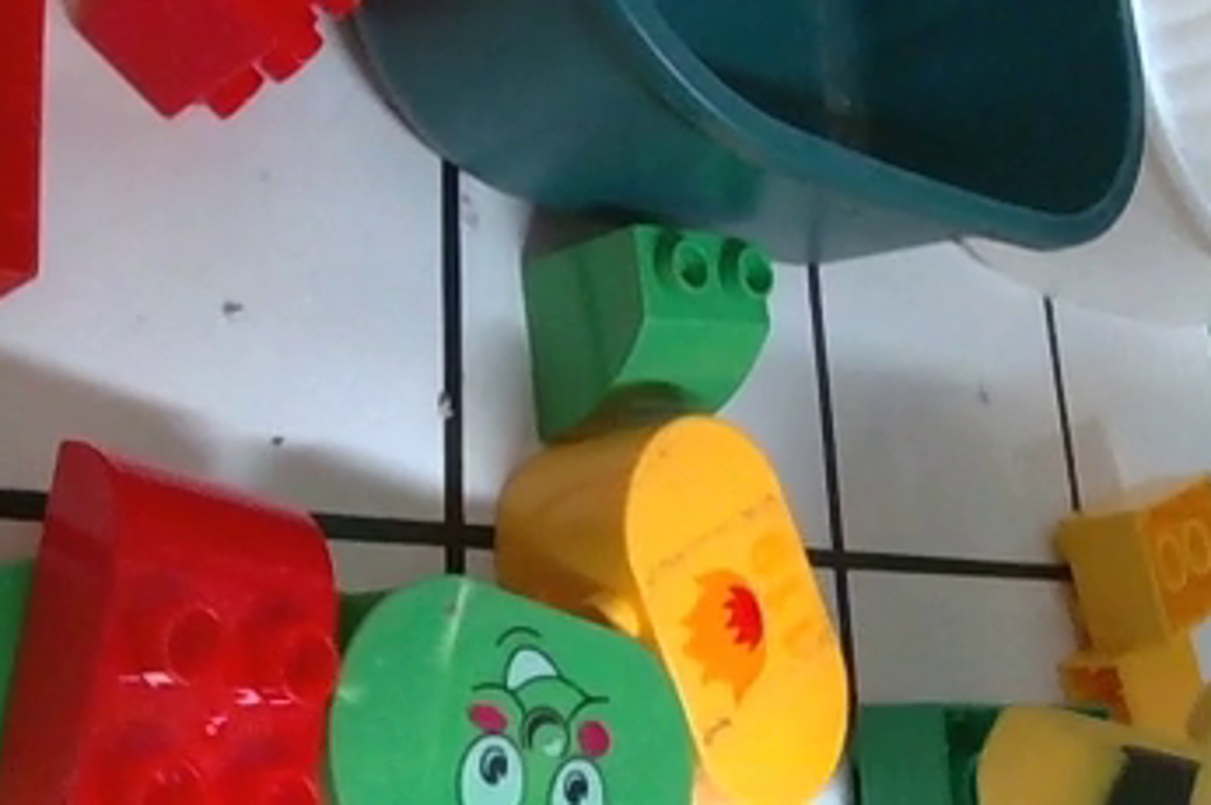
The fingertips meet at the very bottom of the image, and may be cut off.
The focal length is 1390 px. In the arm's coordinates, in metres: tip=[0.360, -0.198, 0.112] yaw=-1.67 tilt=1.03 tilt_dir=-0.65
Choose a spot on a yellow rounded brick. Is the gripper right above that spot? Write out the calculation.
Yellow rounded brick: at (694, 593)
Going straight down, the gripper lands at: (76, 774)
Error right in the image: about 0.097 m
Error up in the image: about 0.026 m
Image right, in the arm's axes = (cos(yaw), sin(yaw)) = (cos(-1.67), sin(-1.67)) = (-0.099, -0.995)
Image up, in the arm's axes = (-sin(yaw), cos(yaw)) = (0.995, -0.099)
Move = error right * image right + error up * image up = 0.097 * (-0.099, -0.995) + 0.026 * (0.995, -0.099) = (0.016, -0.099) m
Goal = tip + move = (0.360, -0.198) + (0.016, -0.099) = (0.376, -0.297) m
Length of the move = sqrt(0.016^2 + (-0.099)^2) = 0.100 m
Lined up (within 0.02 m)? 0.100 >= 0.02, so no
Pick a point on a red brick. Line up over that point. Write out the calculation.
Red brick: at (169, 663)
Going straight down, the gripper lands at: (76, 774)
Error right in the image: about 0.008 m
Error up in the image: about 0.011 m
Image right, in the arm's axes = (cos(yaw), sin(yaw)) = (cos(-1.67), sin(-1.67)) = (-0.099, -0.995)
Image up, in the arm's axes = (-sin(yaw), cos(yaw)) = (0.995, -0.099)
Move = error right * image right + error up * image up = 0.008 * (-0.099, -0.995) + 0.011 * (0.995, -0.099) = (0.010, -0.009) m
Goal = tip + move = (0.360, -0.198) + (0.010, -0.009) = (0.370, -0.207) m
Length of the move = sqrt(0.010^2 + (-0.009)^2) = 0.013 m
Lined up already (within 0.02 m)? 0.013 < 0.02, so yes
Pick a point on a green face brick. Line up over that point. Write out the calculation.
Green face brick: at (502, 733)
Going straight down, the gripper lands at: (76, 774)
Error right in the image: about 0.059 m
Error up in the image: about 0.005 m
Image right, in the arm's axes = (cos(yaw), sin(yaw)) = (cos(-1.67), sin(-1.67)) = (-0.099, -0.995)
Image up, in the arm's axes = (-sin(yaw), cos(yaw)) = (0.995, -0.099)
Move = error right * image right + error up * image up = 0.059 * (-0.099, -0.995) + 0.005 * (0.995, -0.099) = (-0.001, -0.059) m
Goal = tip + move = (0.360, -0.198) + (-0.001, -0.059) = (0.359, -0.257) m
Length of the move = sqrt((-0.001)^2 + (-0.059)^2) = 0.059 m
Lined up already (within 0.02 m)? 0.059 >= 0.02, so no
